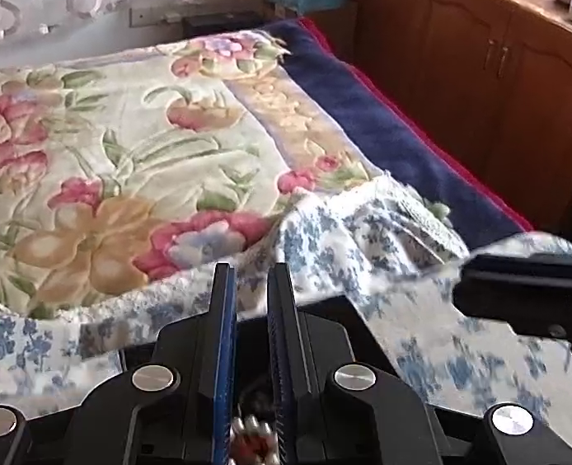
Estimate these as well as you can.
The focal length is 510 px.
Query: Which has the larger depth value, the flowered quilt located at x=89, y=153 or the wooden cabinet located at x=501, y=54?
Result: The wooden cabinet
Query: Checking: how far is point x=161, y=177 from my camera right now in m? Roughly is fine.
Result: 0.9 m
Query: At what distance from the camera does point x=522, y=182 appear in m? Roughly is fine.
Result: 1.4 m
Query: Work out which of point x=277, y=7 and point x=190, y=101 is closer to the camera.
Result: Point x=190, y=101
